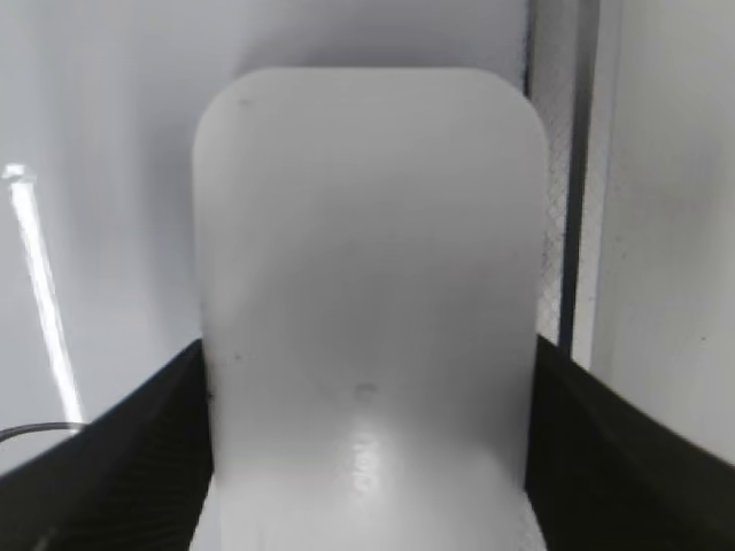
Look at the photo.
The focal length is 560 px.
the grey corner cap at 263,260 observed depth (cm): grey corner cap not found
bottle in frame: no
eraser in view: yes
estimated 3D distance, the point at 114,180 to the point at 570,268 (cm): 10.0
